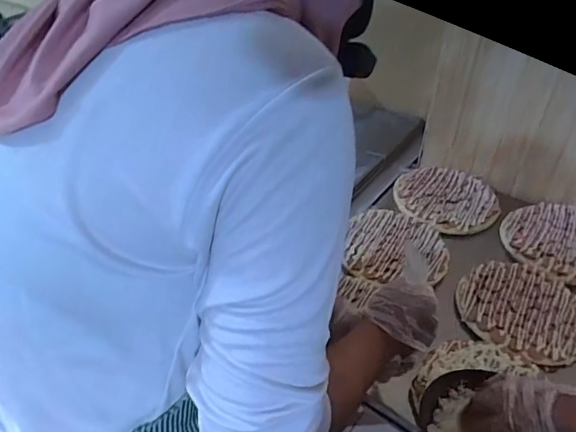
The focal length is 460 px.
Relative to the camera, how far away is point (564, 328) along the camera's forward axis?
76.7 centimetres

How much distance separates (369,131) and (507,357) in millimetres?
787

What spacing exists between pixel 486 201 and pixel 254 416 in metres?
0.824

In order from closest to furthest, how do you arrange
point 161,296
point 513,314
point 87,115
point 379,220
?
point 87,115 < point 161,296 < point 513,314 < point 379,220

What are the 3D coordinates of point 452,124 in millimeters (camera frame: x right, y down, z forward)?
(359, -200, 1045)

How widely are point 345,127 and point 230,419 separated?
222 mm

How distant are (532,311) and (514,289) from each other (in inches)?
1.89

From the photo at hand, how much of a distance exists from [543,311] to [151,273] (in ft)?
2.303

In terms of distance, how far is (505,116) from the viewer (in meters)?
1.022

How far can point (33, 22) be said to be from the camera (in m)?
0.333

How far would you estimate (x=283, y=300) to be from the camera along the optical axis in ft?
0.999

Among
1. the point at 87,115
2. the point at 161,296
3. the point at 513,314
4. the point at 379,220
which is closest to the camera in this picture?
the point at 87,115

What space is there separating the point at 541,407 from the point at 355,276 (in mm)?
417

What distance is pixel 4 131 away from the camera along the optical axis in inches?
12.01

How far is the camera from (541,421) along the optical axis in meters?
0.419

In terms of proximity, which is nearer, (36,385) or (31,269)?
(31,269)

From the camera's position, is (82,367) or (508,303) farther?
(508,303)

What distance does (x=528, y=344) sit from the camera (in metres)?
0.745

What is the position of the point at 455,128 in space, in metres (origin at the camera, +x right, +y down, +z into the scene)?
(0.365, -0.193, 1.047)

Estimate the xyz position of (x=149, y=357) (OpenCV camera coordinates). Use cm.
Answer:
(-11.4, 11.6, 37.5)

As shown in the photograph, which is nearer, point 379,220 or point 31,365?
point 31,365

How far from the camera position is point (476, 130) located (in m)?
1.042

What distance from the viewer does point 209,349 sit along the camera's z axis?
334 millimetres
